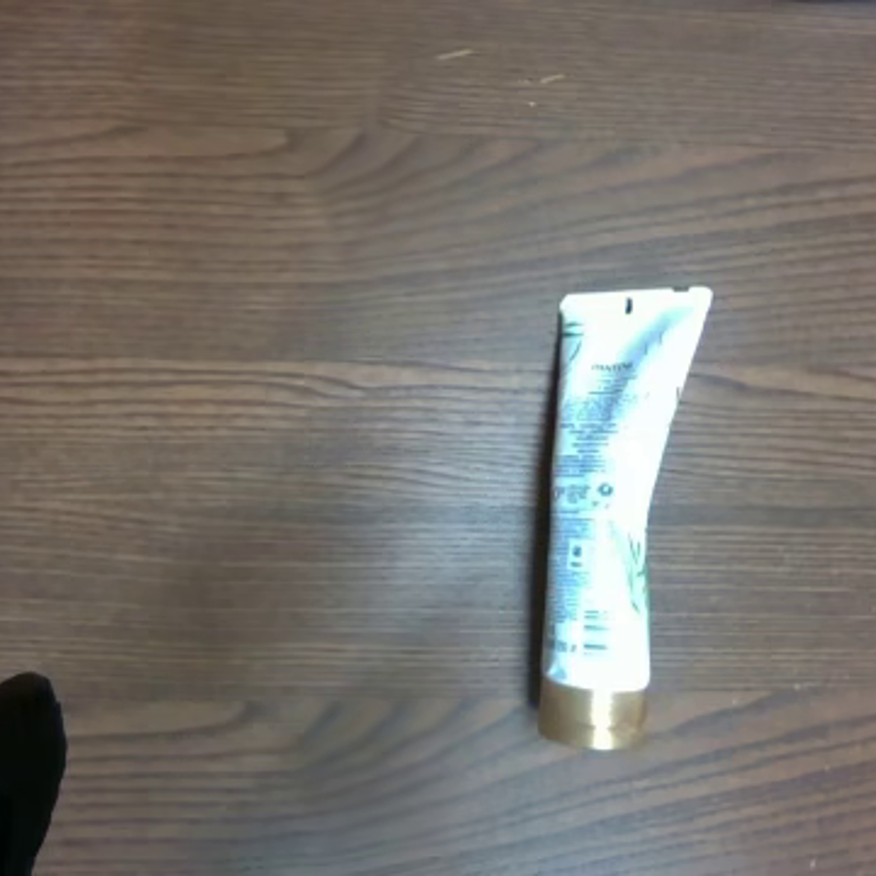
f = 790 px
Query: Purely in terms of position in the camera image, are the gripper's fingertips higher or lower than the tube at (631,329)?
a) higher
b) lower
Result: b
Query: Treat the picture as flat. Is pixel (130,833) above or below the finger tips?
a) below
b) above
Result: a
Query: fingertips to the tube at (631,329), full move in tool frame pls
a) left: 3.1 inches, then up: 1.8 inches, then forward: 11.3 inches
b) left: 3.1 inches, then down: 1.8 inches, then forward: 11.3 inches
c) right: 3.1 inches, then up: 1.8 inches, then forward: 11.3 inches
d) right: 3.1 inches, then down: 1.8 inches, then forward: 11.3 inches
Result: d
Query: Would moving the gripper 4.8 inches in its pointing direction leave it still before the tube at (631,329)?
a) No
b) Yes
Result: b
